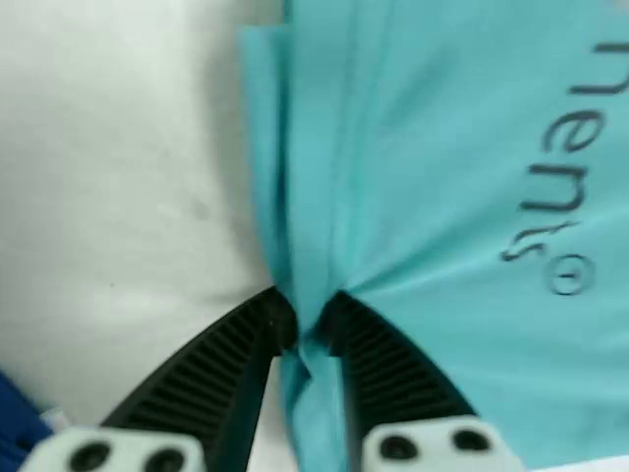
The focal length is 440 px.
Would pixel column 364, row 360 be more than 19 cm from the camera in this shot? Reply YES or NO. NO
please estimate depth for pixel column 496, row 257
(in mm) The depth of pixel column 496, row 257 is 133 mm.
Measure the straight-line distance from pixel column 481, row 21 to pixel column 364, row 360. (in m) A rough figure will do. Going straight from pixel column 481, row 21 to pixel column 364, row 360 covers 0.09 m.
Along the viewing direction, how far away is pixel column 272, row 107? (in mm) Pixel column 272, row 107 lies at roughly 115 mm from the camera.
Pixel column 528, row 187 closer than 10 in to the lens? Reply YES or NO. YES
